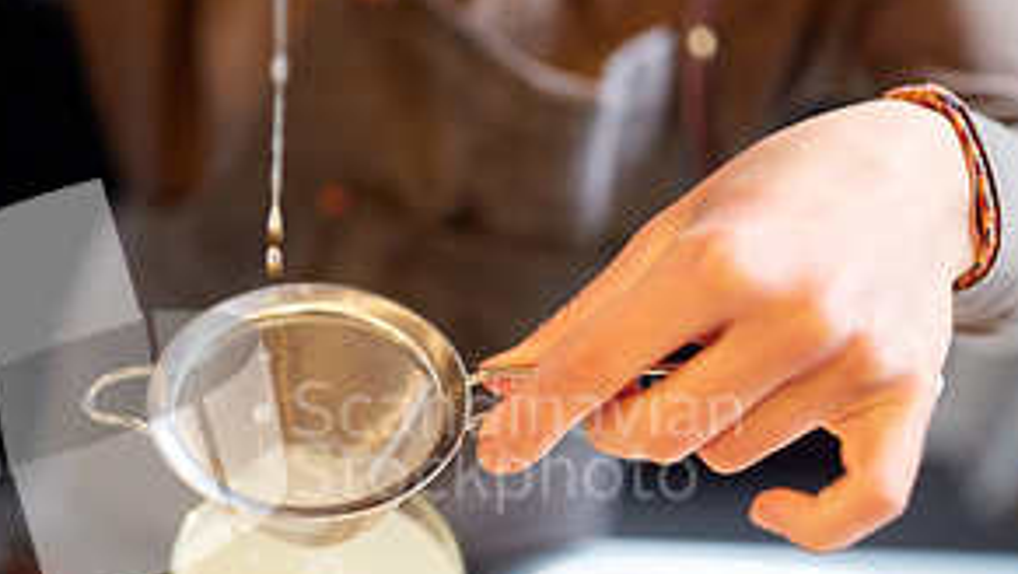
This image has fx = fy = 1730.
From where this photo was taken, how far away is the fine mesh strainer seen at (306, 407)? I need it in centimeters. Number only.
48.5
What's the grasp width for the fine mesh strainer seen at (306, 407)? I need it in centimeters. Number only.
7.1
